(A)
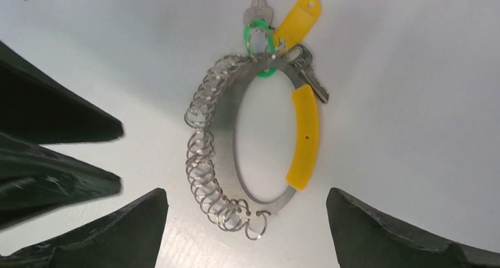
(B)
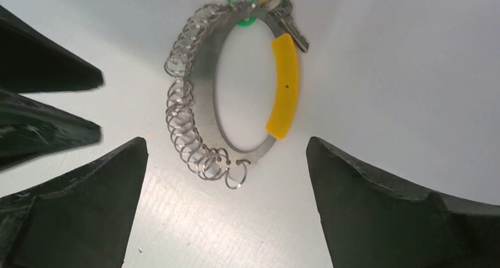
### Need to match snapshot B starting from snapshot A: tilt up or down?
down

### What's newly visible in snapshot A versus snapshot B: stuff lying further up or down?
up

